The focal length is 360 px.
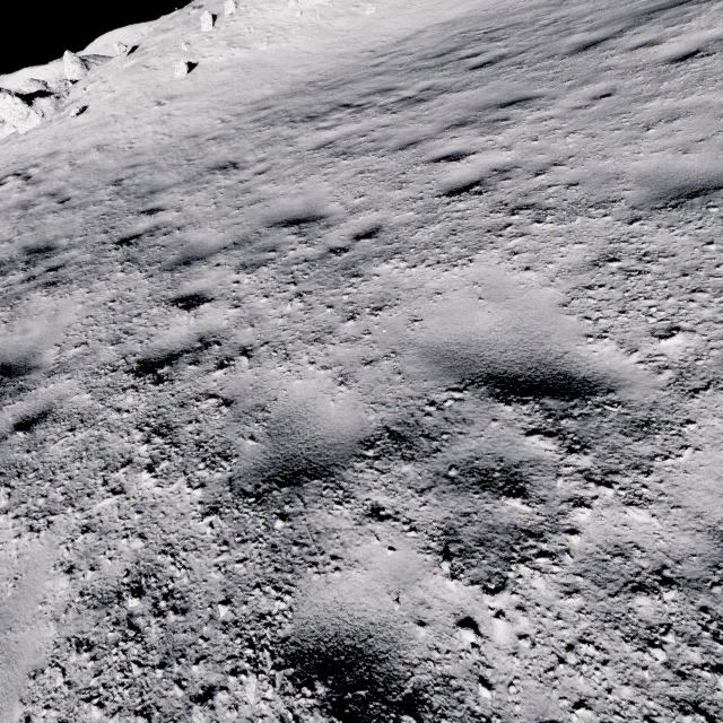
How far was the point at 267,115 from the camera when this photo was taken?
395 inches

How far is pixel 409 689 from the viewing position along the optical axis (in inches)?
62.9

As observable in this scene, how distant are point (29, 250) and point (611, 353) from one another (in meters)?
9.93

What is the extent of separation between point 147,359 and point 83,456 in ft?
3.71

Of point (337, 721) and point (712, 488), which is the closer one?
point (337, 721)

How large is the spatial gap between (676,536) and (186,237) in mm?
6692

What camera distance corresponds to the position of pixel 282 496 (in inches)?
94.0

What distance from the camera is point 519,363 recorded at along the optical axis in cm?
258

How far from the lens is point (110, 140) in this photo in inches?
472

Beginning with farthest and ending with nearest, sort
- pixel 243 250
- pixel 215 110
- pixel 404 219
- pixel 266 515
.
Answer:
pixel 215 110 > pixel 243 250 > pixel 404 219 > pixel 266 515

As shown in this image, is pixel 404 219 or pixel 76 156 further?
pixel 76 156

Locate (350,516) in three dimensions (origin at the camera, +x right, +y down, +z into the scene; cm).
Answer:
(-6, 94, 218)

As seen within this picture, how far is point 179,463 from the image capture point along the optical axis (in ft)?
9.20

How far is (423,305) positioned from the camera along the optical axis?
3.28 meters

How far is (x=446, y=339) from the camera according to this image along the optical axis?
293 cm

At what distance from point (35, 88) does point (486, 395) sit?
55829mm

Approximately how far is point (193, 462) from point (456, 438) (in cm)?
197

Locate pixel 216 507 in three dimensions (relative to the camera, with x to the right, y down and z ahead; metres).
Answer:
(-0.99, 1.00, 2.46)

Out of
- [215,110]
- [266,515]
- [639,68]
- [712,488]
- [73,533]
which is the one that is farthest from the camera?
[215,110]

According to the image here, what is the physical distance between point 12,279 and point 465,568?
8.63 meters

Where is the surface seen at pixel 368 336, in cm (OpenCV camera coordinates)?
(7, -23, 322)

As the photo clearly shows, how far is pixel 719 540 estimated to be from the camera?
1655mm

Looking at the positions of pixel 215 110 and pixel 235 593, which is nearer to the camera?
pixel 235 593
